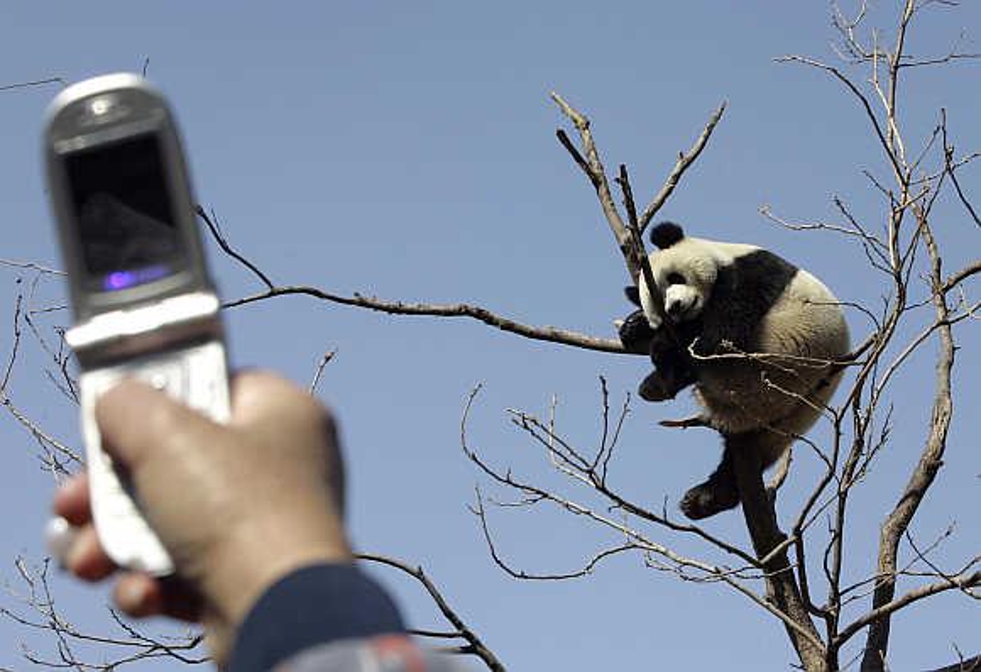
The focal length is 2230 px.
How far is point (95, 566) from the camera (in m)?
0.734
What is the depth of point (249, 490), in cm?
66.7
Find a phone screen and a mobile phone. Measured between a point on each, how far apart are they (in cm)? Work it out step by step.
Phone screen: pixel (124, 212), depth: about 77.3 cm
Mobile phone: pixel (132, 276), depth: about 76.1 cm
Difference in the image plane: about 2.3 cm
Depth difference = 77.3 - 76.1 = 1.2 cm
Distance = sqrt(difference in the image plane^2 + depth difference^2) = sqrt(2.3^2 + 1.2^2) = 2.6 cm
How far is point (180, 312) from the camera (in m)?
0.741
